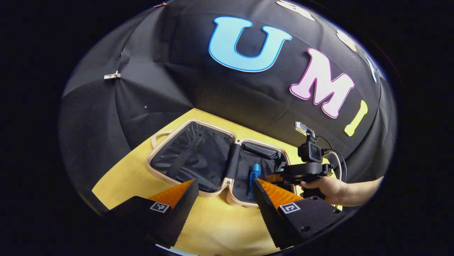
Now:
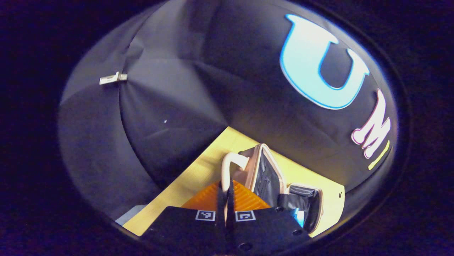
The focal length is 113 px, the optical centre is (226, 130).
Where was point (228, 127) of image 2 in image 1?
[194, 108]
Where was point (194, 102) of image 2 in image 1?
[164, 90]
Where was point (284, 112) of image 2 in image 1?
[224, 85]
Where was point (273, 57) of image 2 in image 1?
[205, 49]
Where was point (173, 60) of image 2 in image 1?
[149, 63]
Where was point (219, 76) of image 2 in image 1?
[178, 70]
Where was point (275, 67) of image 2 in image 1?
[209, 56]
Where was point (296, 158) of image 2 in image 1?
[253, 124]
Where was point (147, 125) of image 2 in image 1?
[133, 109]
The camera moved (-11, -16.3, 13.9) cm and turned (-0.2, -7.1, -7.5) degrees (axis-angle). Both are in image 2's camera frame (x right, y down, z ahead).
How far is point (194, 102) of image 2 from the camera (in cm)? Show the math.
Match in image 1: (164, 90)
Lens distortion: too large to triangulate
Estimated depth ≈ 42.0 cm
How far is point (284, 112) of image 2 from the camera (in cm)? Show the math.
Match in image 1: (224, 85)
Lens distortion: too large to triangulate
Estimated depth ≈ 33.5 cm
